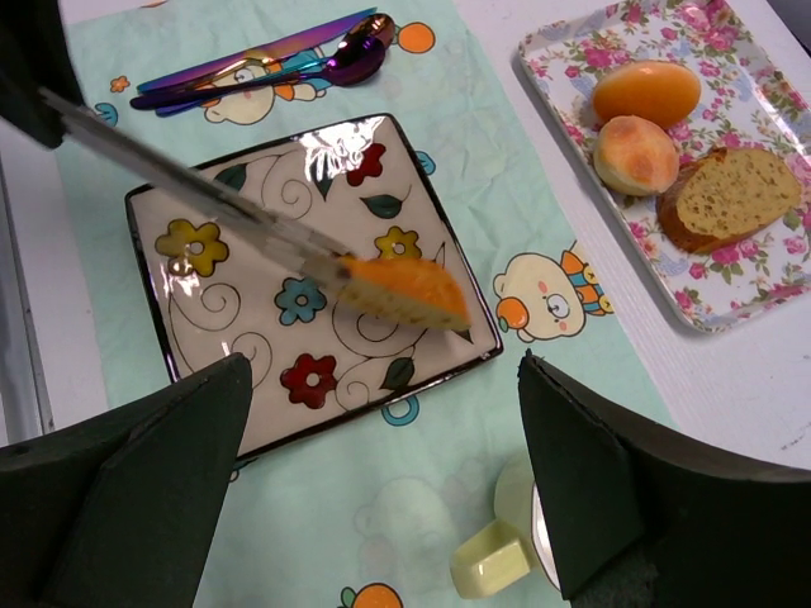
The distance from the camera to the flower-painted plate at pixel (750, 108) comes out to 0.434 m.
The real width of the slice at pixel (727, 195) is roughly 0.070 m.
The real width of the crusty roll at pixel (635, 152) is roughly 0.064 m.
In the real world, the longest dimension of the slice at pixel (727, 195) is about 0.112 m.
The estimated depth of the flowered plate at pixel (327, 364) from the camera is 0.334 m.
